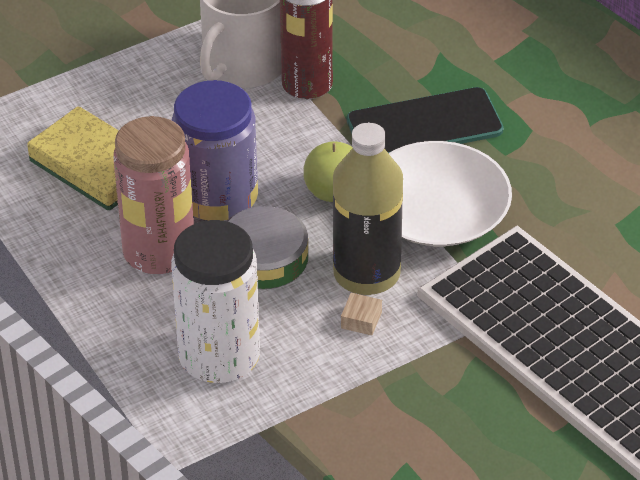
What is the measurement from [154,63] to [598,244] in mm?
519

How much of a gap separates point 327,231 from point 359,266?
97mm

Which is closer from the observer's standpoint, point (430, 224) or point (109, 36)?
point (430, 224)

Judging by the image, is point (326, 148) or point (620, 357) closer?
point (620, 357)

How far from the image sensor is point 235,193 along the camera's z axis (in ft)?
7.138

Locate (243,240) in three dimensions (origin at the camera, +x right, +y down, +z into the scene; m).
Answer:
(-0.067, 0.000, 1.980)

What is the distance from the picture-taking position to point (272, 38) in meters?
2.307

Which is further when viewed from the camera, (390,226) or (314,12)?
(314,12)

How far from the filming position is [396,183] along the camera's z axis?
205.3 centimetres

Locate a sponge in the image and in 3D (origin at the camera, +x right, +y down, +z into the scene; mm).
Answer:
(79, 155), at (-239, -84, 2233)

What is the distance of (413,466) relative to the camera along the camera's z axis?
6.523 feet

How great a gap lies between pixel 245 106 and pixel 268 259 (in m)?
0.148

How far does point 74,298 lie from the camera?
2.132m

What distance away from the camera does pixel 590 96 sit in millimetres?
2328

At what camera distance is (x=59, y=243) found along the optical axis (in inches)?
85.96

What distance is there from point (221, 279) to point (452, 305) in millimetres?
258

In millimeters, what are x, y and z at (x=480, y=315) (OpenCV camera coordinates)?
(149, 70, 2091)

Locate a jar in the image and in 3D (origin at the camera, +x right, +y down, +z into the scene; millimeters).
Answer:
[216, 301], at (-91, 54, 1971)

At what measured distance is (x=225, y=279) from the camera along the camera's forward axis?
1958 mm
